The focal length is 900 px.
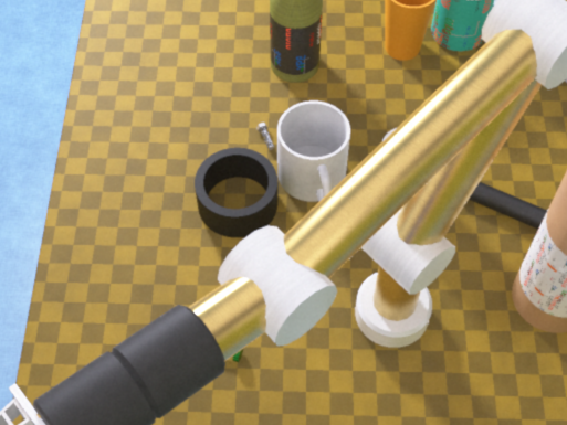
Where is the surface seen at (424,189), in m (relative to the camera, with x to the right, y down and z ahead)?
(0.128, -0.021, 0.817)

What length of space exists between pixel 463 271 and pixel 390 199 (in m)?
0.385

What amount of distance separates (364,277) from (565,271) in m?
0.233

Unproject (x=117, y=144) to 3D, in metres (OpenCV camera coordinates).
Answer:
(-0.208, -0.086, 1.129)

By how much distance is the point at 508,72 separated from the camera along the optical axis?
0.697 m

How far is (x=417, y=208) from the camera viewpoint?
2.711 feet

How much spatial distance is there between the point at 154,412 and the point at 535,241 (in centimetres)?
47.9

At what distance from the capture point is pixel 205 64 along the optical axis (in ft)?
3.929

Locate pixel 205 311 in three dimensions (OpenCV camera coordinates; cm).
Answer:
(-5.6, 7.1, 64.2)

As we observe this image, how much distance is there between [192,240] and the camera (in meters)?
1.056

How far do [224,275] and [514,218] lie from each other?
49.9 centimetres

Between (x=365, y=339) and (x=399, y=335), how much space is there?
0.048 metres

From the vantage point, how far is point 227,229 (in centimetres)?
104.2

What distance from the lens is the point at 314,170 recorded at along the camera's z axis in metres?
1.028

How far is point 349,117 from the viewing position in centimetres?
115.1

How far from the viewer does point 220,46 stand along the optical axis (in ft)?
3.982

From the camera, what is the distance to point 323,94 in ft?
3.841
